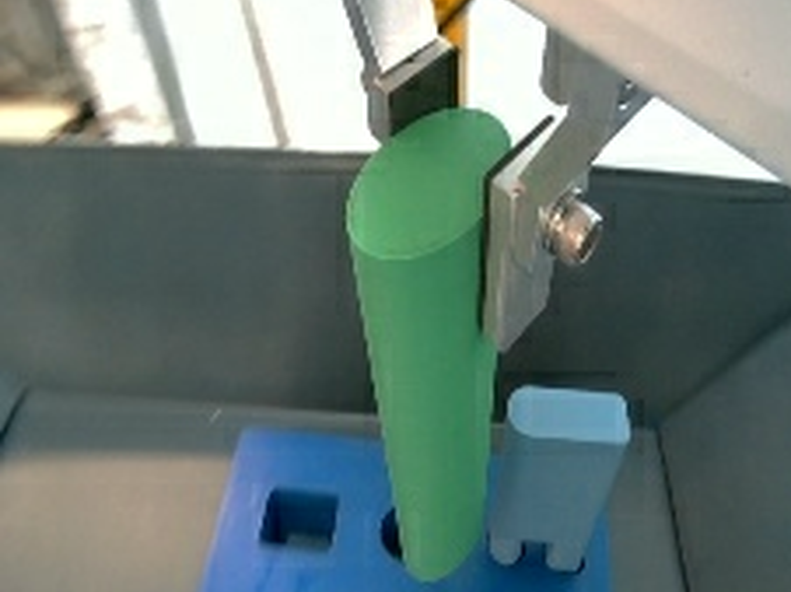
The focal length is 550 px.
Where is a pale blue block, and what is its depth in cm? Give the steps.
Pixel: (565, 450)
Edges: (502, 468), (609, 486)
Size in pixels = sqrt((609 - 502)^2 + (486 - 468)^2) = 109 px
Actual size: about 5.0 cm
Depth = focal length * actual size / size in pixels = 550 * 5.0 / 109 = 25.2 cm
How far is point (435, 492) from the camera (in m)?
0.18
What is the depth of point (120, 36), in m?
0.34
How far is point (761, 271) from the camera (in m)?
0.34
